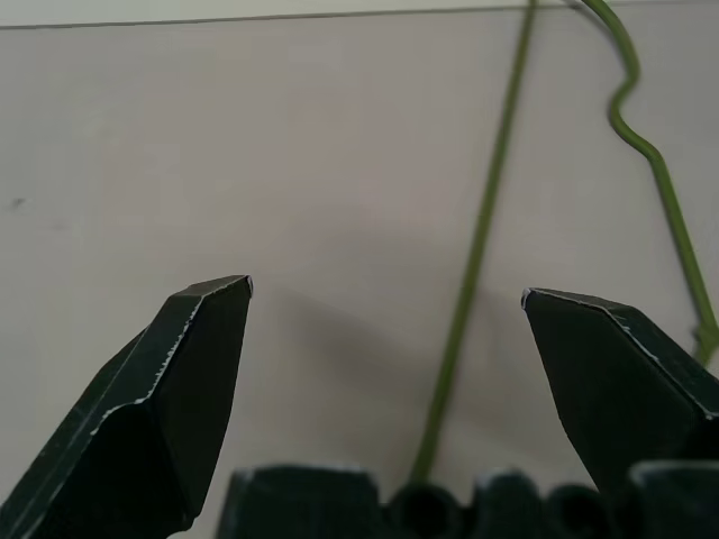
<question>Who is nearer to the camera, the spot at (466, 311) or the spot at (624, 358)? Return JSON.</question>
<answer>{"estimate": "spot at (624, 358)"}</answer>
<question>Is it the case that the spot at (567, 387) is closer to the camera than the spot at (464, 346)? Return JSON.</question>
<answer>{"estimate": true}</answer>
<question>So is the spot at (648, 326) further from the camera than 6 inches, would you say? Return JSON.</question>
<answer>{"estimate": false}</answer>
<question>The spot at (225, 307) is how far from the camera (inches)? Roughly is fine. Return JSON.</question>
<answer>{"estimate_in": 3}</answer>
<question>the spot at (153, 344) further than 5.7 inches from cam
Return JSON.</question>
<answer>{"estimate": false}</answer>
